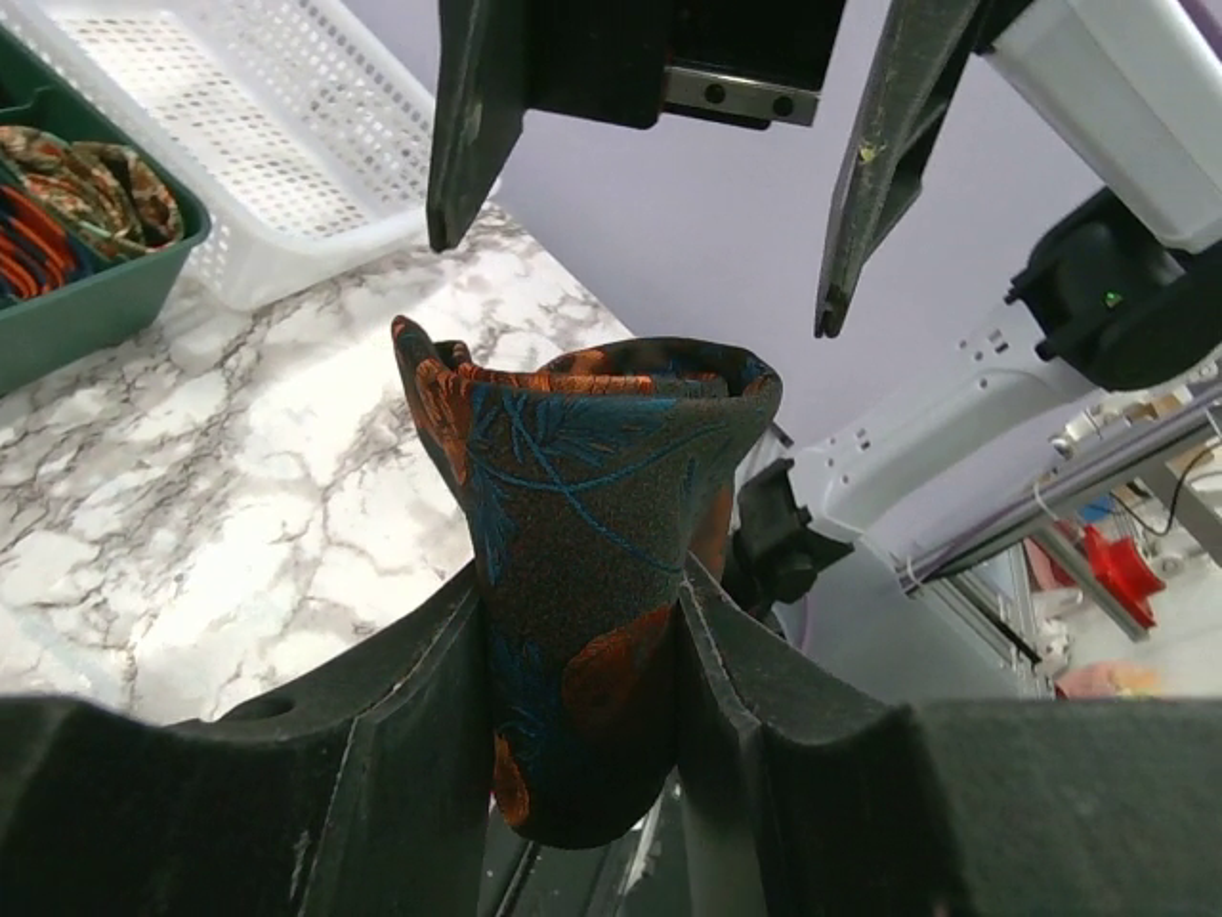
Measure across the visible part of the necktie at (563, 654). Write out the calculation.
Actual size ~ 8.9 cm
Endpoints: (550, 844), (586, 351)
Apparent size = sqrt((586 - 550)**2 + (844 - 351)**2) = 494 px
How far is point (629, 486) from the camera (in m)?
0.102
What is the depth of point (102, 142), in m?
0.419
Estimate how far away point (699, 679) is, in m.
0.082
